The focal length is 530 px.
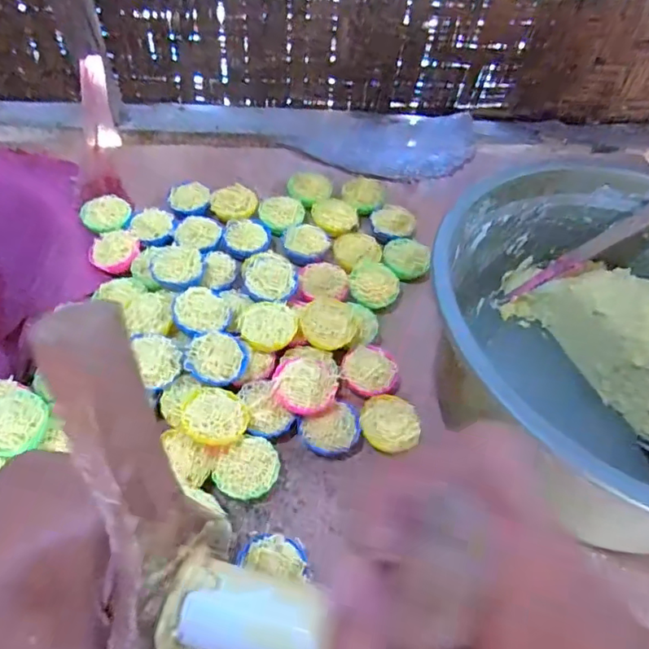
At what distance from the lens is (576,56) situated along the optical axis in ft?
2.911

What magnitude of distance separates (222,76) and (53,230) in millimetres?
431

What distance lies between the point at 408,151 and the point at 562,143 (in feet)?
0.986

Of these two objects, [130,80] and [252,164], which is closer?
[252,164]

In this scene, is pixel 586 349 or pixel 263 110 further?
pixel 263 110

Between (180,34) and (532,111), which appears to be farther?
(532,111)

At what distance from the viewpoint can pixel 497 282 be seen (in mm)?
668

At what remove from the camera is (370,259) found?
0.669 meters

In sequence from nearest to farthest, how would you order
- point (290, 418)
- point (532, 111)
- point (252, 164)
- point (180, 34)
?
point (290, 418)
point (252, 164)
point (180, 34)
point (532, 111)

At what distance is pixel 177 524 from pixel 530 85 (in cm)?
95.4

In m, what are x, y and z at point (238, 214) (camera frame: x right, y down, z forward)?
(-0.112, -0.143, 0.694)

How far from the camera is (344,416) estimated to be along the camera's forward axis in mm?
523

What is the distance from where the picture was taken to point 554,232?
0.633 metres

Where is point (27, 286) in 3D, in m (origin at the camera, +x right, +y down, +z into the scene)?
(-0.327, -0.042, 0.576)

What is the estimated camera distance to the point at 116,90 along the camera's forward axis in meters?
0.889

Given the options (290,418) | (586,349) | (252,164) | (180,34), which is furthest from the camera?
(180,34)

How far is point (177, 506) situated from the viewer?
0.200 metres

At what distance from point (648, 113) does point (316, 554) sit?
0.959 meters

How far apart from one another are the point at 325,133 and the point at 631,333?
1.796 ft

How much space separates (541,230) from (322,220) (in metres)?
0.267

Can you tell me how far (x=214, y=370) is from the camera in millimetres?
517

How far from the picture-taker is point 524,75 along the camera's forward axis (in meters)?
0.905

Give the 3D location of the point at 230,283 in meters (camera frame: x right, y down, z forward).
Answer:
(-0.111, -0.048, 0.626)
